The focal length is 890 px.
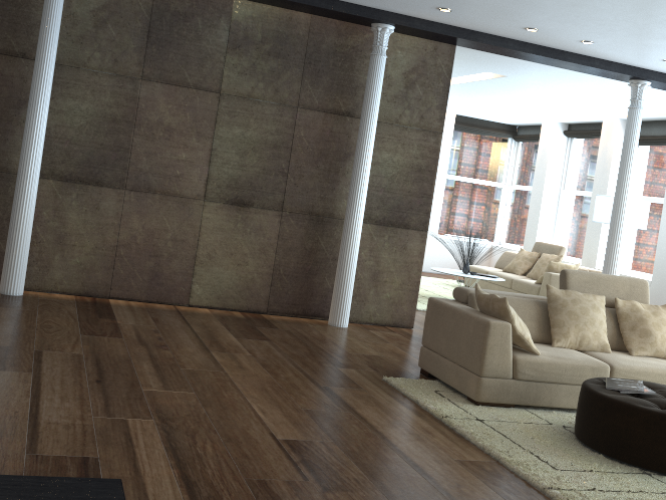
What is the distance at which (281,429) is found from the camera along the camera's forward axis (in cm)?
476

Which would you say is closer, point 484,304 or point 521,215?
point 484,304

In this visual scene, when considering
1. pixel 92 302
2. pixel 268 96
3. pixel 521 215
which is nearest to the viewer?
pixel 92 302

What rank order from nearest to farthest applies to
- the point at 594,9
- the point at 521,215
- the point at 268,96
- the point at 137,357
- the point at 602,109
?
1. the point at 137,357
2. the point at 594,9
3. the point at 268,96
4. the point at 602,109
5. the point at 521,215

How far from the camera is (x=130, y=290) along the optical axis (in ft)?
26.8

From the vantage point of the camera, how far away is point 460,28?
27.5 ft

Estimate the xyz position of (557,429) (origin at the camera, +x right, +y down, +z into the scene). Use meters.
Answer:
(1.40, 1.11, 5.59)

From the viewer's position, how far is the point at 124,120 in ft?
26.2

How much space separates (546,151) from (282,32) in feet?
26.8

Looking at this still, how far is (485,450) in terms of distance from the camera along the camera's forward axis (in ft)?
16.0

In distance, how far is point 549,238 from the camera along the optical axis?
15.4 metres

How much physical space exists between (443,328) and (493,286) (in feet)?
23.9

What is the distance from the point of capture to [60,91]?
25.6 ft

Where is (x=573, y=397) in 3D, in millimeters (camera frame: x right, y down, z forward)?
(1643, 1002, 6114)

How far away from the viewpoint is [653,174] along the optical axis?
1310cm

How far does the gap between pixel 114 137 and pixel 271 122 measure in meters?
1.44

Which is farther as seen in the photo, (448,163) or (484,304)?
(448,163)

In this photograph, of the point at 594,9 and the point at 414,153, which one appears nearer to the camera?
the point at 594,9

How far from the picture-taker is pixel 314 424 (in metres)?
4.96

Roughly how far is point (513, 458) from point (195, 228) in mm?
4350

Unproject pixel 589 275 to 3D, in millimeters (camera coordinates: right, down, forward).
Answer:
(1998, 198, 6913)

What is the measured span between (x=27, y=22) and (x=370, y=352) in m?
4.08

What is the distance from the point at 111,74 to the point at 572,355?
4625mm
